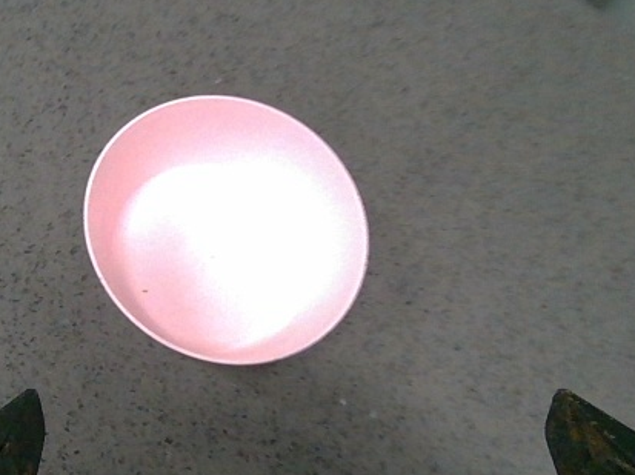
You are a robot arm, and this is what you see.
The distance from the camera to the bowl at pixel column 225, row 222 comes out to 302 mm.
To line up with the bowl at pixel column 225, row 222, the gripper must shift left.
